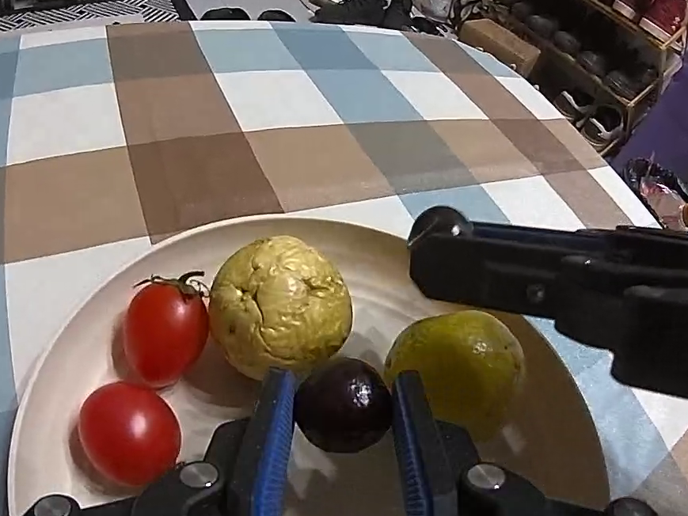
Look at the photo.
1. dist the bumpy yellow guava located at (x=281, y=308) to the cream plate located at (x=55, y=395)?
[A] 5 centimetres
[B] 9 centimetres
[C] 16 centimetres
B
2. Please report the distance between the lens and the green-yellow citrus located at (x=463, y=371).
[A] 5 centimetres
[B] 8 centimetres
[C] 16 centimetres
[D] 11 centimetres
C
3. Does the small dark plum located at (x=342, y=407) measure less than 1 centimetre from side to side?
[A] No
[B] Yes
A
